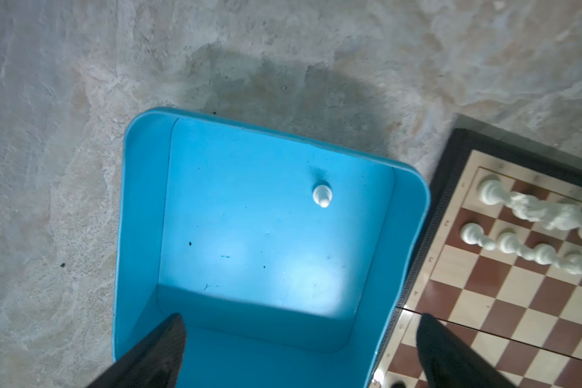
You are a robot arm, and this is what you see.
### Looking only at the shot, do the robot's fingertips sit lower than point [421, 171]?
yes

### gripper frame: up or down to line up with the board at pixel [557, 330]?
down

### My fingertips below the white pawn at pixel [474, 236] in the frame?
yes

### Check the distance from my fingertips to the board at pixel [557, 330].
0.270 meters

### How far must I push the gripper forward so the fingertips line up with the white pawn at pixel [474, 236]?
0.088 meters

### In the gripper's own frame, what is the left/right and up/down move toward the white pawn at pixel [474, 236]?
0.136 meters to the right; 0.029 meters down

